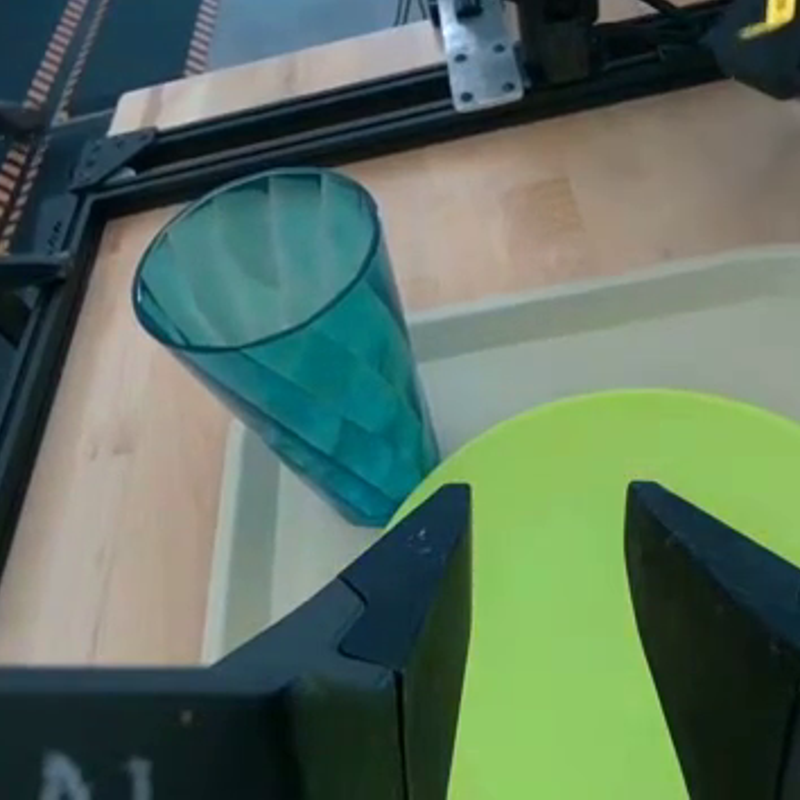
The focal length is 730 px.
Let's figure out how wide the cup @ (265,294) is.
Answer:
8.1 centimetres
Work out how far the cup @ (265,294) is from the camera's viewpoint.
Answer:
29.9 centimetres
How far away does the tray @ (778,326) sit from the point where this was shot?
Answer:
38.1 centimetres
